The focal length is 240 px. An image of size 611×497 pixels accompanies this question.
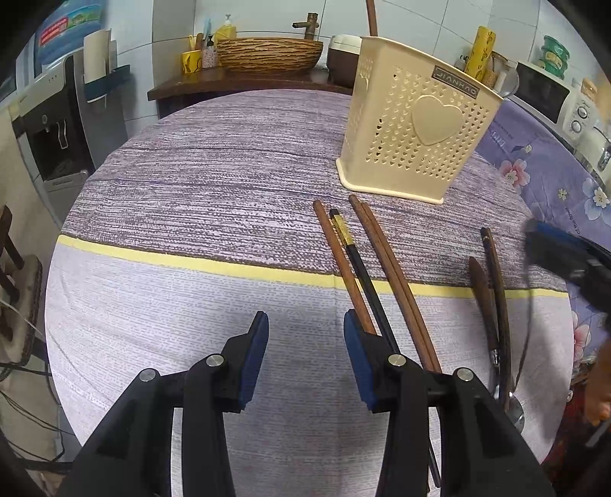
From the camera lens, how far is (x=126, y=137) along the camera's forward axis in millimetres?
637

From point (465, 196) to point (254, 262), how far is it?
29.5cm

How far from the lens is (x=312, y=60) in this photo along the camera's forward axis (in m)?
0.589

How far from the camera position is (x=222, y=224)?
179 mm

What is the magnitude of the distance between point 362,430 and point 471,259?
191 mm

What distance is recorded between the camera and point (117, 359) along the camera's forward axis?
103 millimetres

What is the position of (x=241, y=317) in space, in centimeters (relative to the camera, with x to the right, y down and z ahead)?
(-4.0, 3.7, 13.8)

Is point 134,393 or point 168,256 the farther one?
point 168,256

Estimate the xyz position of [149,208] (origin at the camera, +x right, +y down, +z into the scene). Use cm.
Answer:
(-14.6, -4.4, 17.9)

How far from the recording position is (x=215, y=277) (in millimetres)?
151

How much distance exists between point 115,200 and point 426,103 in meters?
0.310

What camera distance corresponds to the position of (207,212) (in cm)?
18.5

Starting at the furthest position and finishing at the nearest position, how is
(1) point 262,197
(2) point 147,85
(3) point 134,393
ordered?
(2) point 147,85 → (1) point 262,197 → (3) point 134,393

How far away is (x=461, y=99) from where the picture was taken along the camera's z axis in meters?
0.135

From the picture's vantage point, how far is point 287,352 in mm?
129

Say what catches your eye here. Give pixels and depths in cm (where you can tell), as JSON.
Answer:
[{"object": "yellow band", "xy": [191, 263]}, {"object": "cream perforated utensil basket", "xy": [416, 133], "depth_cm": 17.3}, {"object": "knife", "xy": [484, 299], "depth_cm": 16.6}, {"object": "woven bowl", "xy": [269, 54]}, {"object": "water dispenser", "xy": [57, 126]}, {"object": "microwave", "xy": [554, 92]}]

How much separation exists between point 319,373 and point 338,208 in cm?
14.2

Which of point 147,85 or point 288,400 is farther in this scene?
point 147,85
